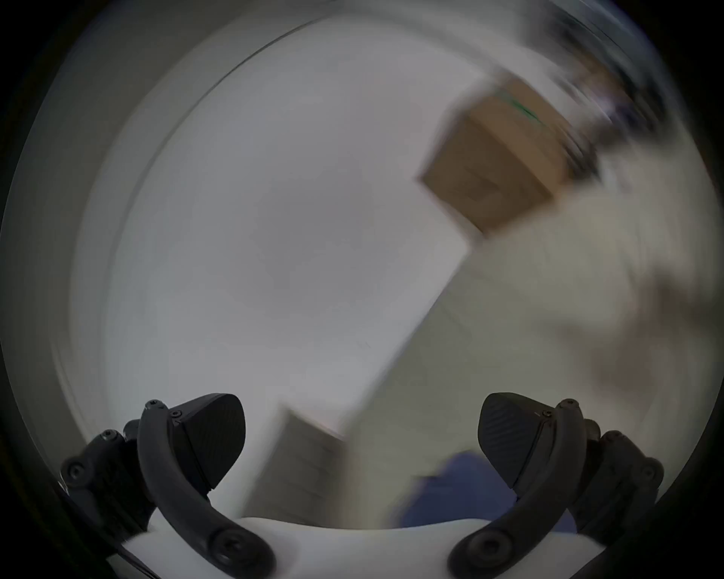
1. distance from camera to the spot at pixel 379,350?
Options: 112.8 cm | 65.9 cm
112.8 cm
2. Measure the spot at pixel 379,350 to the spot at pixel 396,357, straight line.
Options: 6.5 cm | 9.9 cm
9.9 cm
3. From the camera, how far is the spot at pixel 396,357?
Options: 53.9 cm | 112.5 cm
112.5 cm
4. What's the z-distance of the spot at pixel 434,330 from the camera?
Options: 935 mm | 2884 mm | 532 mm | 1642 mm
935 mm
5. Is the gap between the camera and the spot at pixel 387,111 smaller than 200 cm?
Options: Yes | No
Yes
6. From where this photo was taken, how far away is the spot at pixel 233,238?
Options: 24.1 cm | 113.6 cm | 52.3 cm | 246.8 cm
113.6 cm
